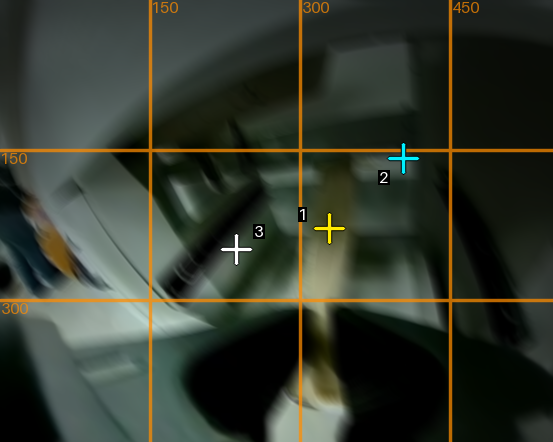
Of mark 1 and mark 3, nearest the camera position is mark 1.
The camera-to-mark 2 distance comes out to 457 mm.
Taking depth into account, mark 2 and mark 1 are 500 mm apart.
